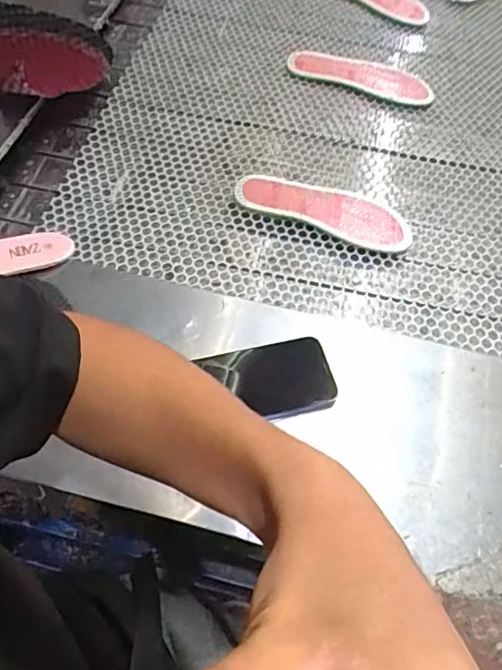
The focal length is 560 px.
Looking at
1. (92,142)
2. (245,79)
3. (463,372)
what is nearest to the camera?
(463,372)

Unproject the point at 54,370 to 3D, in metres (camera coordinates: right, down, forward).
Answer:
(-0.108, 0.020, 0.305)

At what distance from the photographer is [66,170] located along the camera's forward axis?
31.12 inches

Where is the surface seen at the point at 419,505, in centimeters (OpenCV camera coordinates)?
(15.1, 15.2, 50.4)

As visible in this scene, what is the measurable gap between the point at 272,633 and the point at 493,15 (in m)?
1.116

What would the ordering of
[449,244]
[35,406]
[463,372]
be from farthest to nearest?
1. [449,244]
2. [463,372]
3. [35,406]

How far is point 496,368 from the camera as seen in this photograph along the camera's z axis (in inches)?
23.27

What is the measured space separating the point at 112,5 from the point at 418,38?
1.704ft

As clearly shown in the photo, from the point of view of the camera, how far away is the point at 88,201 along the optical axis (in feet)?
2.467

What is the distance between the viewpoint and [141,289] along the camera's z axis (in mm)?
611

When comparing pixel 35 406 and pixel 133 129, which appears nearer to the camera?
pixel 35 406

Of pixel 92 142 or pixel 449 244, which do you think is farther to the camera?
pixel 92 142

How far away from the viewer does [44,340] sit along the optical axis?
0.298 meters

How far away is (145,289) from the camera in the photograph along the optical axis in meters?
0.613

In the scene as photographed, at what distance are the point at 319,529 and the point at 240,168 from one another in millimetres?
676

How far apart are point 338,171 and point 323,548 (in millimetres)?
688

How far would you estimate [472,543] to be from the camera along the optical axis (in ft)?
1.603

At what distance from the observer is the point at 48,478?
0.498m

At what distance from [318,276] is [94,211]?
0.311 metres

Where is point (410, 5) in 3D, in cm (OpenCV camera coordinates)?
(28.1, -58.0, 100.1)

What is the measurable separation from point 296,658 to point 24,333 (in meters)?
0.208

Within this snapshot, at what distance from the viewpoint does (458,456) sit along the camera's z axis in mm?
533

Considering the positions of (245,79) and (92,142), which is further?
(245,79)
